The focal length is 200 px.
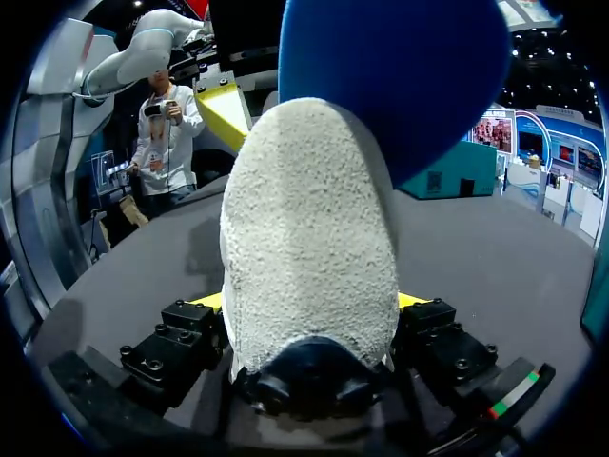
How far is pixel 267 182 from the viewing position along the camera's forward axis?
0.056 m

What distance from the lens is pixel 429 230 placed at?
0.833ft

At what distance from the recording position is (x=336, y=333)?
0.165ft

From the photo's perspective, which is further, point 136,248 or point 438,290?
point 136,248

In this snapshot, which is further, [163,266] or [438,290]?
[163,266]

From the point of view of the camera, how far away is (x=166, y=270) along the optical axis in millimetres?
194

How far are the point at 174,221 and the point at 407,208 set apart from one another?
467 mm

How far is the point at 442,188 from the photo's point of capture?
1.230 feet

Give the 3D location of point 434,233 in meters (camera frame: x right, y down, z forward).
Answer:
(0.176, 0.021, 0.244)

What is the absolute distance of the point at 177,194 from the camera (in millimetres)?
985

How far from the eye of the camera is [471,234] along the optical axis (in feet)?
0.738

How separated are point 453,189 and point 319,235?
47.2 centimetres

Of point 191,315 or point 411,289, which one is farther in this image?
point 411,289

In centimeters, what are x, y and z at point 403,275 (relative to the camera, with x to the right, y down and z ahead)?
(9.1, 5.4, 17.3)

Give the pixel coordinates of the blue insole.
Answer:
(400, 67)

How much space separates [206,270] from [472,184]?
571mm

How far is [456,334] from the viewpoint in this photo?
0.165ft

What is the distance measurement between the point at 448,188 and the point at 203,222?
1.712ft
